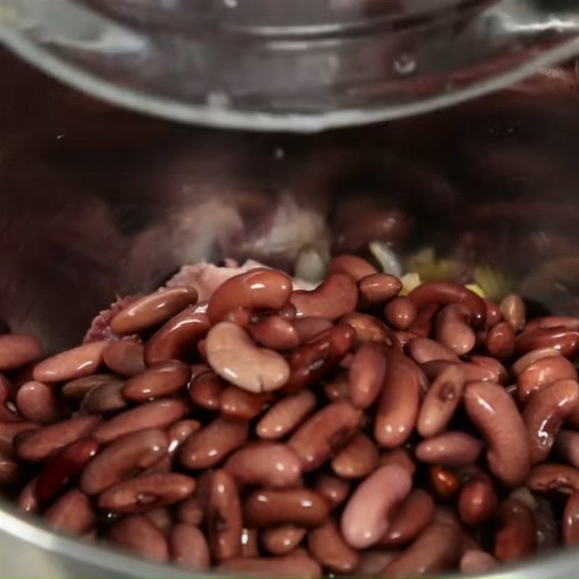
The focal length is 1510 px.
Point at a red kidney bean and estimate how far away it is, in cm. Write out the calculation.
Location: (499, 430)
Edge pixels: (480, 382), (520, 482)
Apparent size = √((520 - 480)² + (482 - 382)²) = 108 px
Physical size ≈ 1.8 cm
Distance = focal length · physical size / apparent size = 1510 · 1.8 / 108 = 25.2 cm
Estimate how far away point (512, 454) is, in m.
0.245
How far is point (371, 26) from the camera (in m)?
0.233
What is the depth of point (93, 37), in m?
0.239
